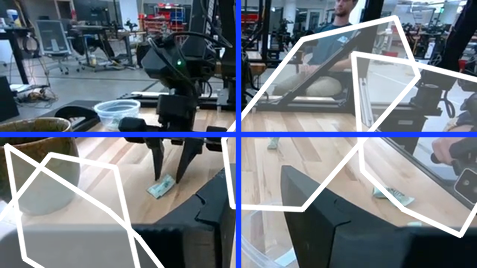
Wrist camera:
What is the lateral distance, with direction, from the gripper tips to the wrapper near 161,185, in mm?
Best guess: 140 mm to the left.

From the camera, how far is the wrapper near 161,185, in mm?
The wrapper near 161,185 sits about 394 mm away.

